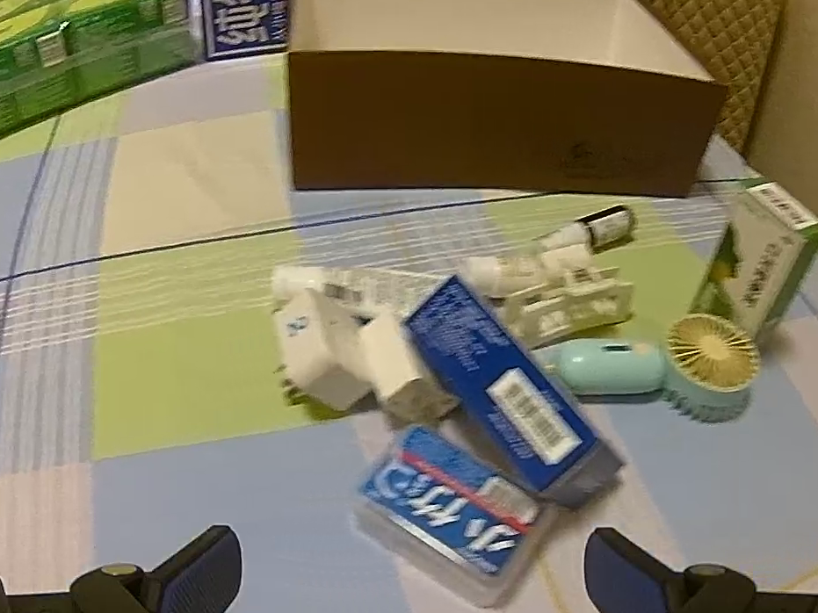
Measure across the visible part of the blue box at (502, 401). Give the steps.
Actual size ≈ 3.9 cm
Endpoints: (477, 423), (541, 369)
Size in the image = sqrt((541 - 477)^2 + (423 - 369)^2) = 84 px
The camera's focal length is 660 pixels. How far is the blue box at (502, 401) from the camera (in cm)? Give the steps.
Depth = focal length * actual size / size in the image = 660 * 3.9 / 84 = 30.6 cm
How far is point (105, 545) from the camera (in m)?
0.303
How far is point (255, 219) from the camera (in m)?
0.470
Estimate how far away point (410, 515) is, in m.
0.295
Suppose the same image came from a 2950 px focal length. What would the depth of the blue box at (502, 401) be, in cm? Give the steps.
Depth = focal length * actual size / size in the image = 2950 * 3.9 / 84 = 137.0 cm
